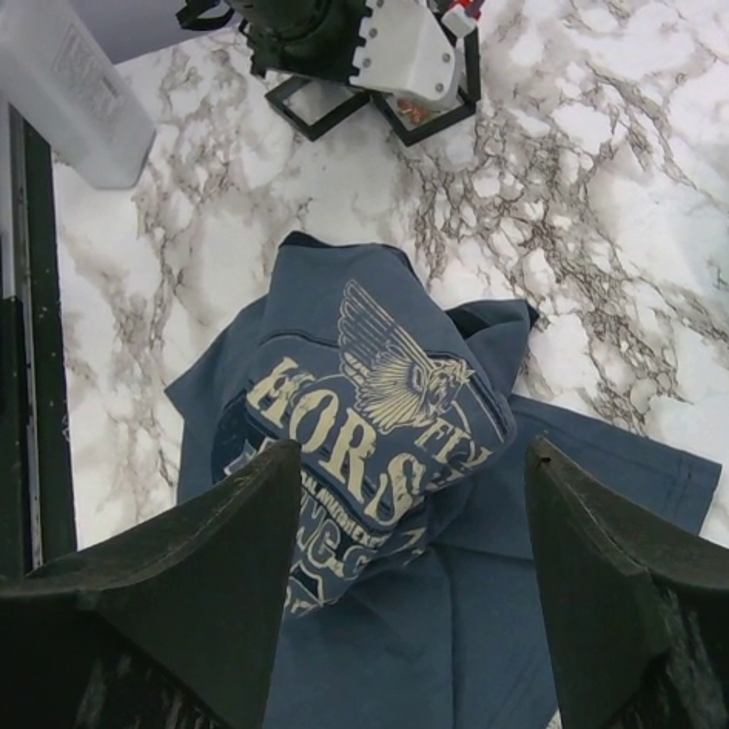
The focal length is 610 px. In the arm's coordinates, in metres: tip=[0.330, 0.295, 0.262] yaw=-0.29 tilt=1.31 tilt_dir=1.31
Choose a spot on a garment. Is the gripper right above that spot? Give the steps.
Garment: pixel (412, 632)
Where the gripper would land: (461, 570)
Gap right in the picture ≈ -0.028 m
Gap up in the picture ≈ -0.035 m
Picture right, in the arm's axes = (cos(yaw), sin(yaw)) = (cos(-0.29), sin(-0.29)) = (0.958, -0.286)
Picture up, in the arm's axes = (-sin(yaw), cos(yaw)) = (0.286, 0.958)
Move = gap right · picture right + gap up · picture up = -0.028 · (0.958, -0.286) + (-0.035) · (0.286, 0.958) = (-0.037, -0.026) m
New position = tip + move = (0.330, 0.295) + (-0.037, -0.026) = (0.293, 0.269) m
Length of the move = √((-0.037)² + (-0.026)²) = 0.045 m
Lined up (within 0.02 m)? 0.045 ≥ 0.02, so no
